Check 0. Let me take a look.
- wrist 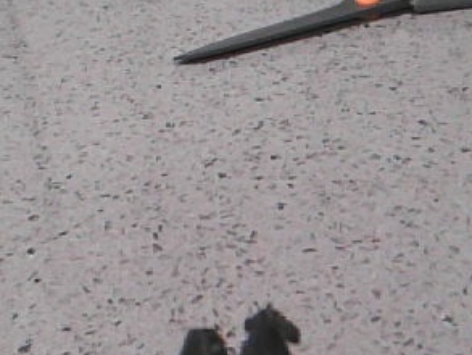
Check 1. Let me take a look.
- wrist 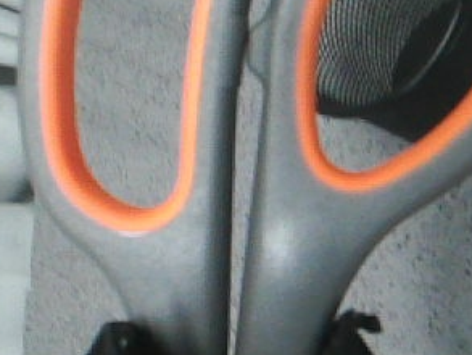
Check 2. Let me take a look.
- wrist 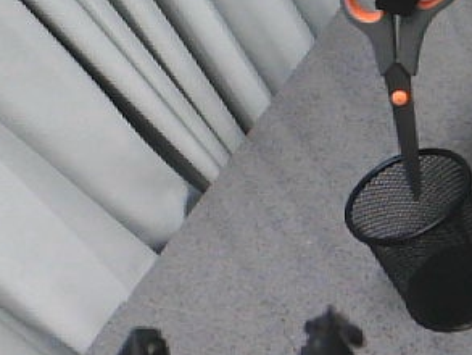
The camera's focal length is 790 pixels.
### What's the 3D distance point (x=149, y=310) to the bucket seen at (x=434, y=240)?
Just about 0.339 metres.

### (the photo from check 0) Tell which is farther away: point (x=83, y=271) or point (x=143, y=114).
Point (x=143, y=114) sits farther back.

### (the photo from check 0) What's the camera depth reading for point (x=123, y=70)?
That's 0.287 metres.

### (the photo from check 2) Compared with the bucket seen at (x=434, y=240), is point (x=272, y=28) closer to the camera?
No.

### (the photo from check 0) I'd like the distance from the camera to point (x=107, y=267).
Looks like 0.203 metres.

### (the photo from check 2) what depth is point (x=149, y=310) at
Around 0.758 metres.

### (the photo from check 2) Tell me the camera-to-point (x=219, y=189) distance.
That's 0.856 metres.

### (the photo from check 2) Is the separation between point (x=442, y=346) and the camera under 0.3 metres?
No.

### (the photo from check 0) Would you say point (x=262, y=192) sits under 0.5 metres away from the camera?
Yes.

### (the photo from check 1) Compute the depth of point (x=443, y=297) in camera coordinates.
0.360 metres or so.

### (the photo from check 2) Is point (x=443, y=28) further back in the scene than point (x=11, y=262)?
Yes.

